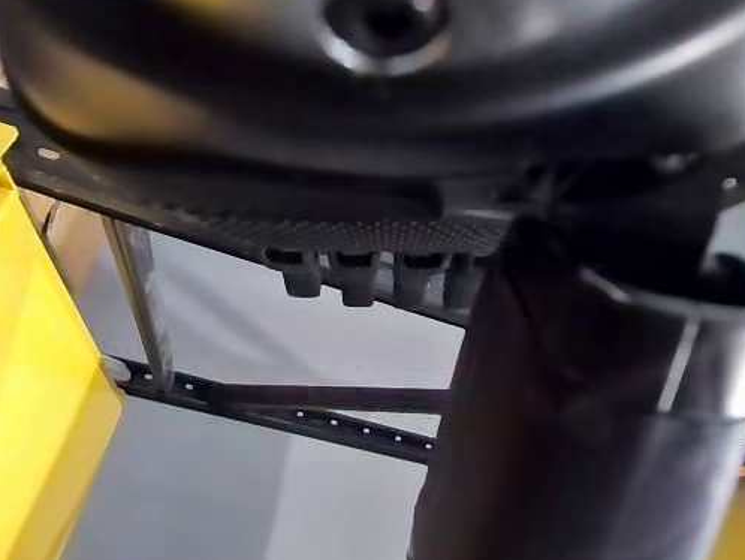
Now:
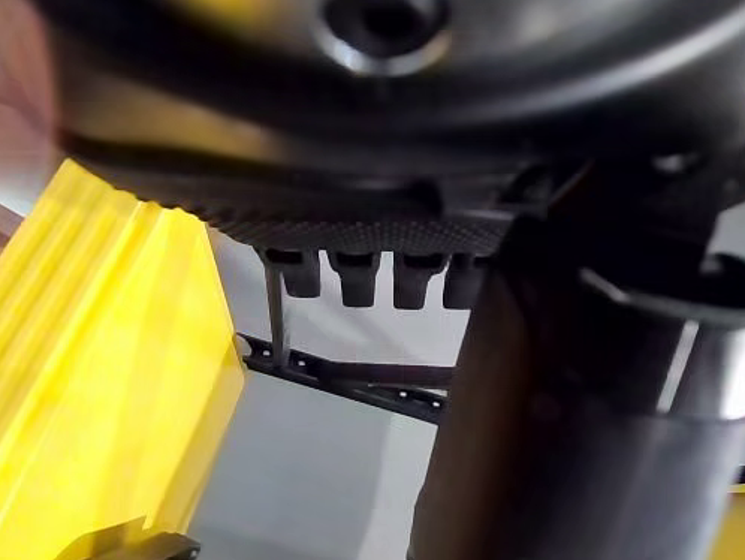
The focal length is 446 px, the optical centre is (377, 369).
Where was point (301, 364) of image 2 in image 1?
[188, 388]
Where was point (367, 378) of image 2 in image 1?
[262, 400]
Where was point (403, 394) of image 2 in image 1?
[300, 415]
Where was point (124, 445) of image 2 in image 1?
out of view
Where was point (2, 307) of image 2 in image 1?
out of view
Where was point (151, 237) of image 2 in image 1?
out of view
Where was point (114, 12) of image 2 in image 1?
on the gripper
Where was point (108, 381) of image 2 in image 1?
out of view
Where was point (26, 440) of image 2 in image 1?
out of view
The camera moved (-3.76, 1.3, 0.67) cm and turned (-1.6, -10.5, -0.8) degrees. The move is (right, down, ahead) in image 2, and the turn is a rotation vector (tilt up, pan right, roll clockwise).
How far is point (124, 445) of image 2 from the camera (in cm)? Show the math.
Match in image 1: out of view, so can't triangulate
Depth by eye ≈ 32.6 cm
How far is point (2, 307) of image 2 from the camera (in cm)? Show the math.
Match in image 1: out of view, so can't triangulate
Depth by eye ≈ 21.5 cm
